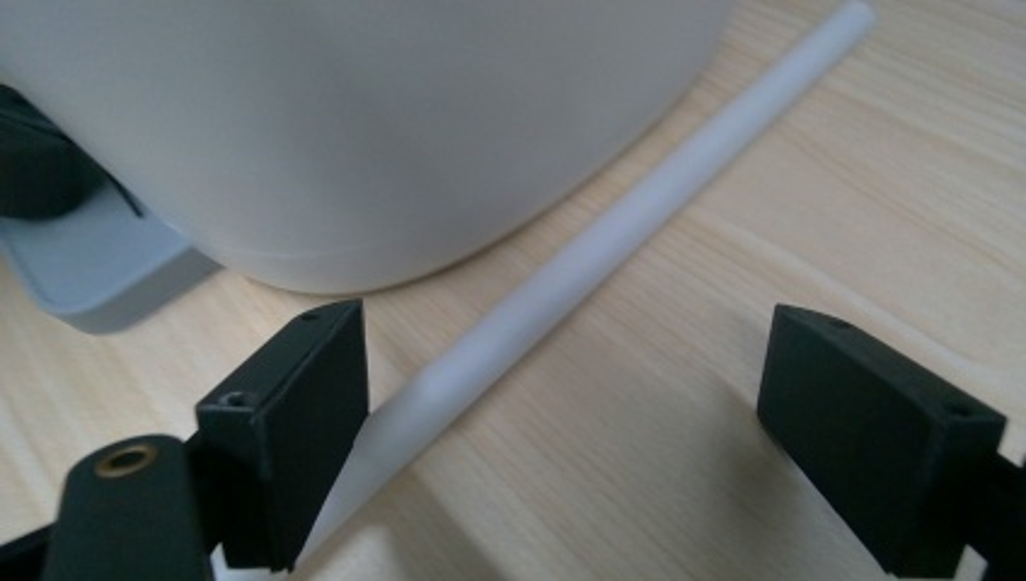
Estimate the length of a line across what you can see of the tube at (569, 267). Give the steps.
True size ≈ 1.1 cm
Opposite edges: (556, 254), (591, 291)
Size in pixels = sqrt((591 - 556)^2 + (291 - 254)^2) = 51 px
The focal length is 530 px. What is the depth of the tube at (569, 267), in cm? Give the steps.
Distance from the camera = focal length * true size / size in pixels = 530 * 1.1 / 51 = 11.4 cm
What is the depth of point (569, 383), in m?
0.11
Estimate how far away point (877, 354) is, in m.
0.07
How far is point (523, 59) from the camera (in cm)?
9.1
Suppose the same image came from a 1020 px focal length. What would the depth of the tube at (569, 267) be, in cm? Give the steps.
Distance from the camera = focal length * true size / size in pixels = 1020 * 1.1 / 51 = 22.0 cm
